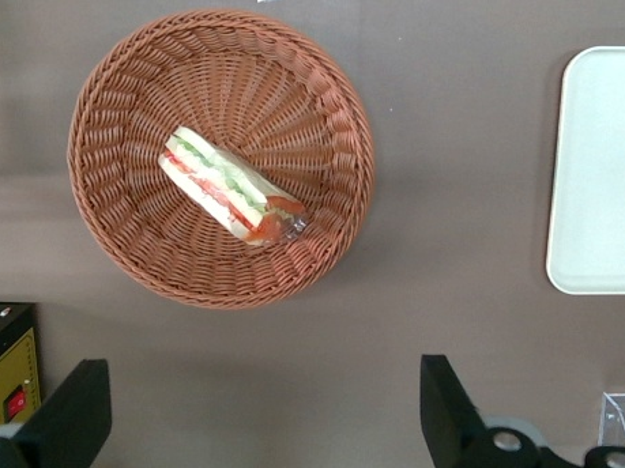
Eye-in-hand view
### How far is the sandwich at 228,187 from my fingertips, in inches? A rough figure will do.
12 in away.

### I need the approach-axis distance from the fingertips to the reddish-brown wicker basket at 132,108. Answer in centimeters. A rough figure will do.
39 cm.

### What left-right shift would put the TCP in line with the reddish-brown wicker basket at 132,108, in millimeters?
I'd say 158 mm left.

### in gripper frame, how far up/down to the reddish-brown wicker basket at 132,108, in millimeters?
Shift 53 mm up.

